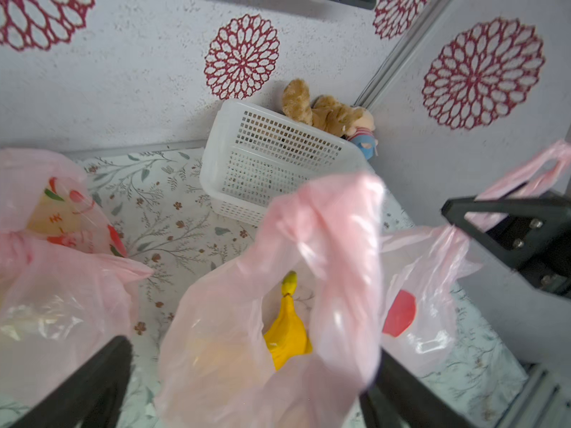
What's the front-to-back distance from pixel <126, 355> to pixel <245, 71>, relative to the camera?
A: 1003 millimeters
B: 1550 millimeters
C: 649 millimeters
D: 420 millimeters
D
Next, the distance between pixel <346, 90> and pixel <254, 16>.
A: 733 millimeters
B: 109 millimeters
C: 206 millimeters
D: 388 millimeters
D
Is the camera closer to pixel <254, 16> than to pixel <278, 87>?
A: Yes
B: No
A
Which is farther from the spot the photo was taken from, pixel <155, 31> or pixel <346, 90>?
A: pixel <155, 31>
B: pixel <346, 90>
B
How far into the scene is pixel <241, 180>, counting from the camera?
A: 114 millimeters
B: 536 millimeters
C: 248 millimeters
B
